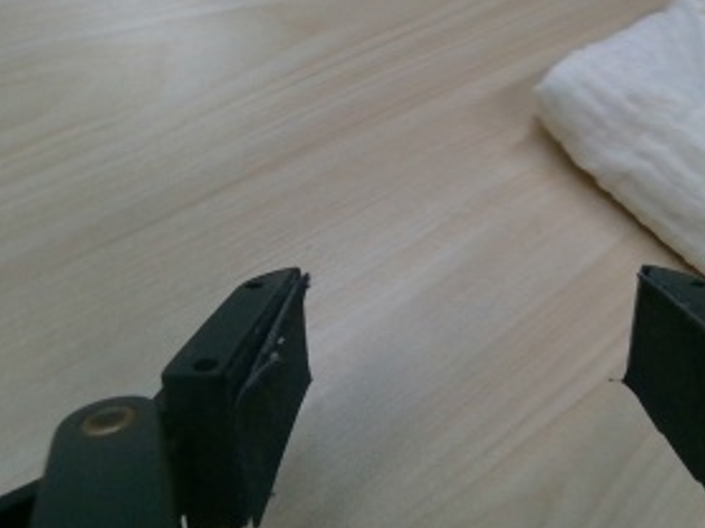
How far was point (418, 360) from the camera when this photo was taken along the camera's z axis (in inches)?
5.70

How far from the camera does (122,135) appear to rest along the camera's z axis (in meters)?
0.171

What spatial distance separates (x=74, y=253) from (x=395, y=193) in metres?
0.090

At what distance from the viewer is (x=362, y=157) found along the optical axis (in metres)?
0.178

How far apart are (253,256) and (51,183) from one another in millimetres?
59

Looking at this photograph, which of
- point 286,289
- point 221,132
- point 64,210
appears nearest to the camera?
point 286,289

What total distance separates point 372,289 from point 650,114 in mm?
109

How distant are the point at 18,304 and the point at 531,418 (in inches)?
5.17

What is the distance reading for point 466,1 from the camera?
0.755 ft

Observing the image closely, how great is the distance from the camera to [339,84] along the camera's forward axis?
7.65 inches

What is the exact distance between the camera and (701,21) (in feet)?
0.712

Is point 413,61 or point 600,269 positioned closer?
point 600,269

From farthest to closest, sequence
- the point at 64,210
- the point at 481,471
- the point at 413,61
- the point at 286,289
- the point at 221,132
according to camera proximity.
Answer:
the point at 413,61 > the point at 221,132 > the point at 64,210 > the point at 481,471 > the point at 286,289

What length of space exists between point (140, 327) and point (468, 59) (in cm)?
15.4

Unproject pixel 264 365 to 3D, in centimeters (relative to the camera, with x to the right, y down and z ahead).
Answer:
(-1.2, 1.5, 8.0)

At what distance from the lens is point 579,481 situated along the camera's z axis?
0.434 feet

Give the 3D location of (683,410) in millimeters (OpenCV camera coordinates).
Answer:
(50, 22, 77)

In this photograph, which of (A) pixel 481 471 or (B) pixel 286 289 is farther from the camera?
(A) pixel 481 471

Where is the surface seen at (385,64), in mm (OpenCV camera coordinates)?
(13, -74, 203)

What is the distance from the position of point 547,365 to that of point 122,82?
0.515 ft

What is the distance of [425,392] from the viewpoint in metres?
0.140

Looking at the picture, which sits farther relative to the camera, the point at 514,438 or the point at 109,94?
the point at 109,94

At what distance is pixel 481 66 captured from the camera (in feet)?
0.688
